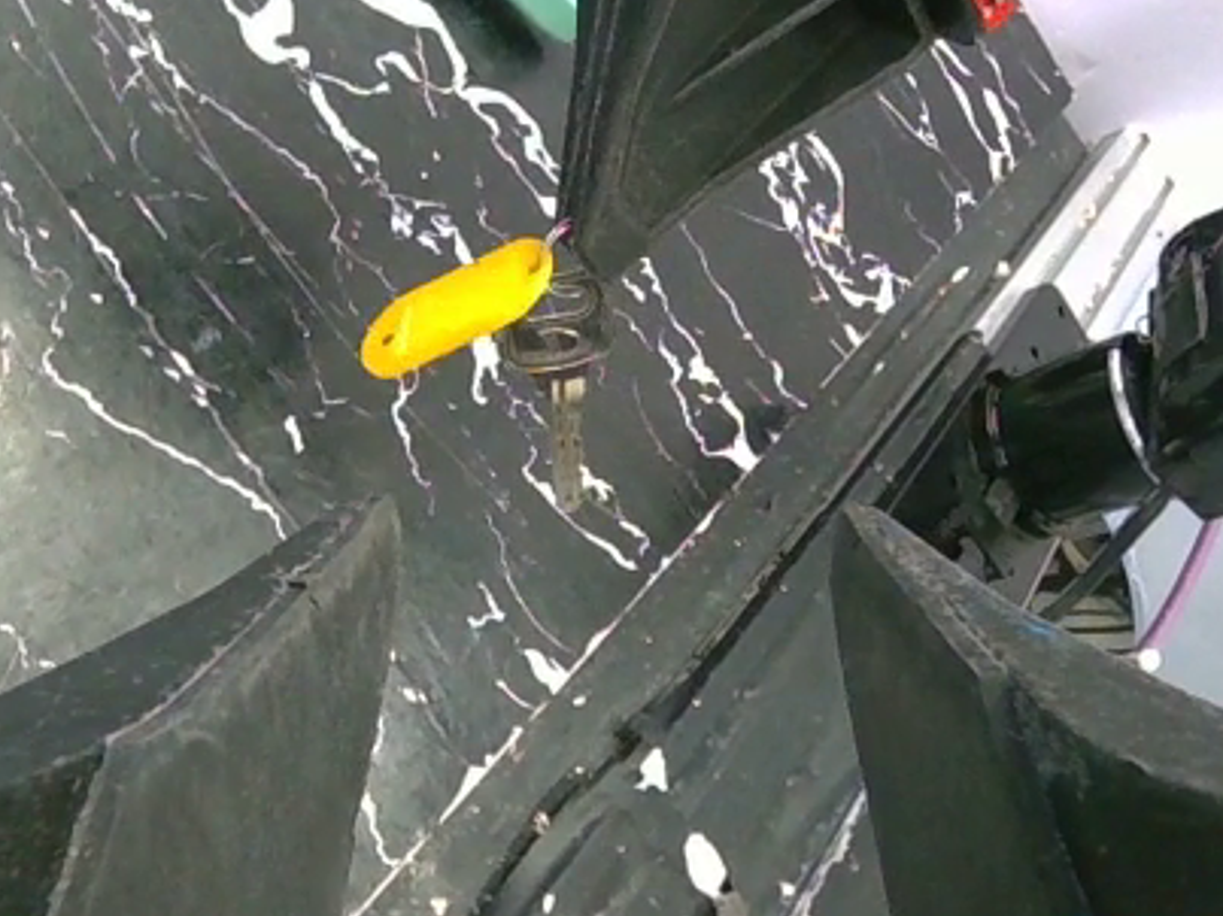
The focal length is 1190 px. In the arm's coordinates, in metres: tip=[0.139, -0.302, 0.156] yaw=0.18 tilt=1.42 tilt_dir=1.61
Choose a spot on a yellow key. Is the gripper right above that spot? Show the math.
Yellow key: pixel (484, 295)
Going straight down, the gripper lands at: (178, 716)
Error right in the image: about 0.017 m
Error up in the image: about 0.070 m
Image right, in the arm's axes = (cos(yaw), sin(yaw)) = (cos(0.18), sin(0.18)) = (0.984, 0.179)
Image up, in the arm's axes = (-sin(yaw), cos(yaw)) = (-0.179, 0.984)
Move = error right * image right + error up * image up = 0.017 * (0.984, 0.179) + 0.070 * (-0.179, 0.984) = (0.004, 0.072) m
New position = tip + move = (0.139, -0.302) + (0.004, 0.072) = (0.143, -0.230) m
Length of the move = sqrt(0.004^2 + 0.072^2) = 0.072 m
Lined up (within 0.02 m)? 0.072 >= 0.02, so no
